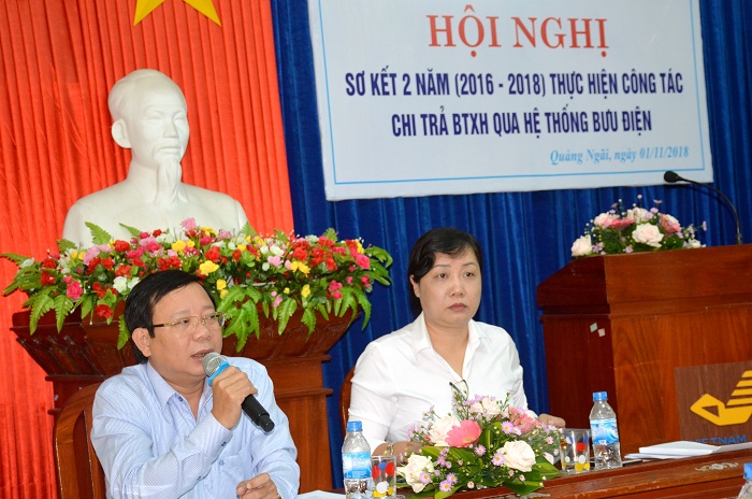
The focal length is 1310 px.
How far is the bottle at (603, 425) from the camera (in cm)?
283.0
